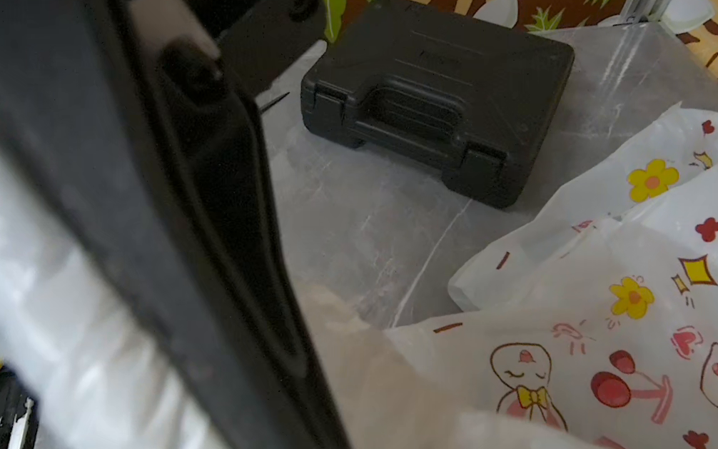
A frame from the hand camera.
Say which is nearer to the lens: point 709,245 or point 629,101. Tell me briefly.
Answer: That would be point 709,245.
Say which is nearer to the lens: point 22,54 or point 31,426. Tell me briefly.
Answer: That would be point 22,54.
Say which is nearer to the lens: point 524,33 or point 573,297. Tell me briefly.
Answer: That would be point 573,297.
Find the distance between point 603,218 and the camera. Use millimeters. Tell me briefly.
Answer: Looks like 418 millimetres.
